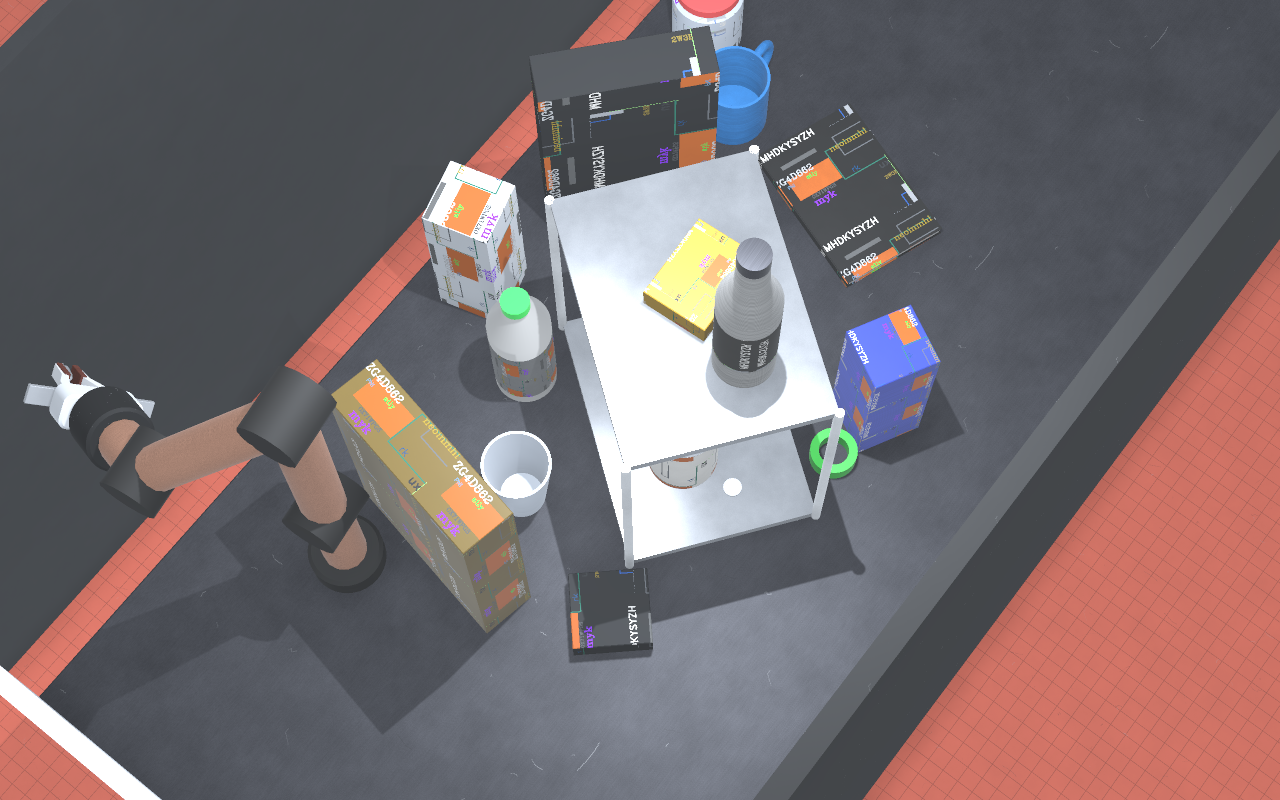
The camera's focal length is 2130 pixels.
Q1. quick q: the cup seen at [518, 471] under 3.5 meters from the cam?
A1. yes

Q2. Which one is farther, camera-wise: the spot at [659, 480] or the spot at [1156, 553]?
A2. spot at [1156, 553]

Q3. Depth reading at the mug seen at [743, 92]? I need it in m. Number only.
A3. 2.41

Q4. how far between the cup seen at [518, 471] and the mug seen at [743, 92]
I need it in m. Number only.
A4. 0.52

Q5. What's the camera depth reading for the box seen at [474, 238]? I need it in m. Number only.
A5. 2.12

Q6. How far away does the spot at [171, 333] sit from the point where this was shot? I need it in m. Number only.
A6. 2.78

